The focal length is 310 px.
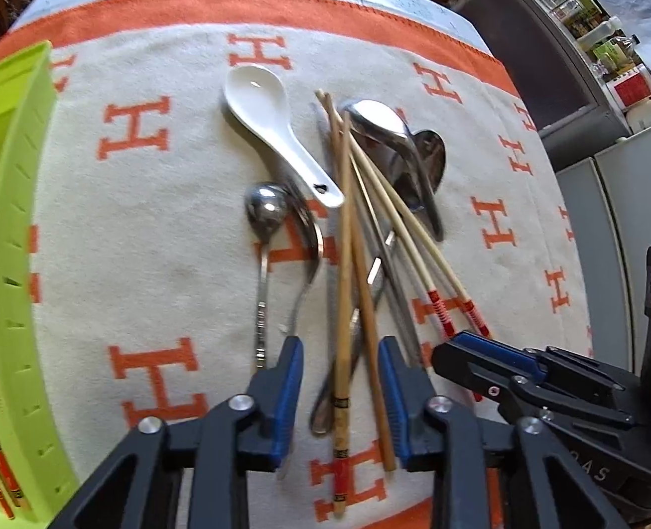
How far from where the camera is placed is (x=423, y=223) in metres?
0.20

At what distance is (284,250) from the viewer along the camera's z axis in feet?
0.54

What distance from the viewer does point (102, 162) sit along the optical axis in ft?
0.45

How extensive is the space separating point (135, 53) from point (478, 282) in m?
0.31

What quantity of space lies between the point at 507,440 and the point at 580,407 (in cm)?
5.5

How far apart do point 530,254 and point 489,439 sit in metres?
0.24

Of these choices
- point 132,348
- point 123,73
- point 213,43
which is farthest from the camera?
point 213,43

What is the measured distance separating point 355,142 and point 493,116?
211mm

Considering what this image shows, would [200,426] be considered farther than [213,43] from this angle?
No

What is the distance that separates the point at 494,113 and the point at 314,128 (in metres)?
0.23

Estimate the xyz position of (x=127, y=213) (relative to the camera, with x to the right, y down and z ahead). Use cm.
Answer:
(-10.6, -2.7, 13.9)

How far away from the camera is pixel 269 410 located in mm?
77

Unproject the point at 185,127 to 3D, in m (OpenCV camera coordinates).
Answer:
(-0.086, -0.083, 0.159)

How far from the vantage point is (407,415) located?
0.08 m

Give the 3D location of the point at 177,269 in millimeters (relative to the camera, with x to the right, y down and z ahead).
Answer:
(-75, 2, 143)

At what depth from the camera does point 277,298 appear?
6.23 inches

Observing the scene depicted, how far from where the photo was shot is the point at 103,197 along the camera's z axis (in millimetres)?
135

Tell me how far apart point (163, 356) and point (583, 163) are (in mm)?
793

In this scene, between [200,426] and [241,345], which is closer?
[200,426]

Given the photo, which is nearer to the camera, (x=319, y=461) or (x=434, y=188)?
(x=319, y=461)

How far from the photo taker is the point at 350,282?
15.8 cm

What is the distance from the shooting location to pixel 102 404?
113mm

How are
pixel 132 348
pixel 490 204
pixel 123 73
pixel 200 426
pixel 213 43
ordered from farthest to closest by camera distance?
pixel 490 204 → pixel 213 43 → pixel 123 73 → pixel 132 348 → pixel 200 426
